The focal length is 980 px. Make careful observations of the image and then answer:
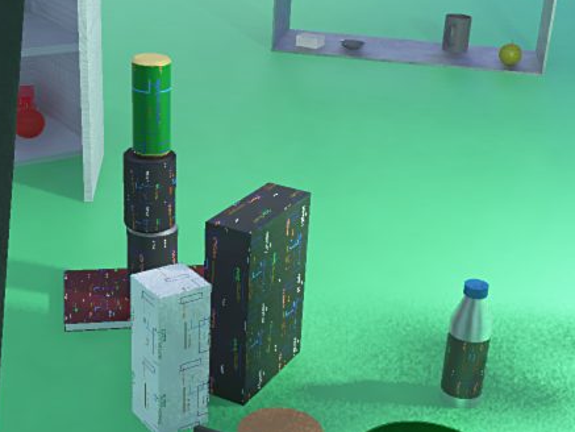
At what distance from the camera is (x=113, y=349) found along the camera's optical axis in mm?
1324

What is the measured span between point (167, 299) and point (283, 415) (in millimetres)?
231

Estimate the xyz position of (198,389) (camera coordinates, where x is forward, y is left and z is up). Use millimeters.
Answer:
(1155, 106, -205)

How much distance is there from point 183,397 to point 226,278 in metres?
0.148

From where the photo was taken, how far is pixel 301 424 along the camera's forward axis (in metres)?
1.182

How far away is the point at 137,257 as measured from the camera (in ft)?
4.598

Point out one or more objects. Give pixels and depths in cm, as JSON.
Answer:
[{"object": "box", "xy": [170, 348], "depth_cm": 110.7}, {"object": "coaster", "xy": [283, 431], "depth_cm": 116.8}, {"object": "can", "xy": [149, 191], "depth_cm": 135.3}]

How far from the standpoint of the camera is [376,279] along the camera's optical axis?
1562 millimetres

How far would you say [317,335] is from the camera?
1.391 meters

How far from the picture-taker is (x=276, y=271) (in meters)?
1.213

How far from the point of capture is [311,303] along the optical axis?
4.844 feet

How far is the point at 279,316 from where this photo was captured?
125.3 cm

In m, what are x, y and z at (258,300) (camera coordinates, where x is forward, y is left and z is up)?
(1.184, 0.035, -0.103)
